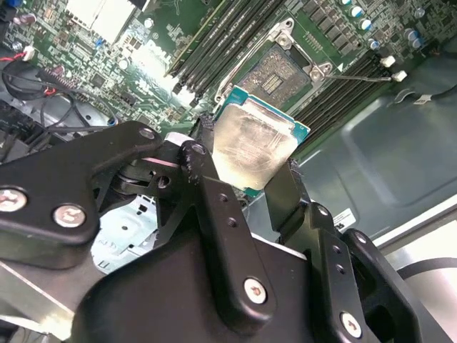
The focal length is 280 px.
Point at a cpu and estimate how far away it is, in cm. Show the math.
Pixel: (254, 148)
Endpoints: (214, 123), (282, 163)
Size in the image = √((282 - 214)² + (163 - 123)²) = 79 px
Real size ≈ 4.2 cm
Distance from the camera = focal length × real size / size in the image = 280 × 4.2 / 79 = 14.9 cm
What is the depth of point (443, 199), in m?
0.178
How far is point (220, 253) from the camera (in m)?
0.067
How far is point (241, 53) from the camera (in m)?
0.263
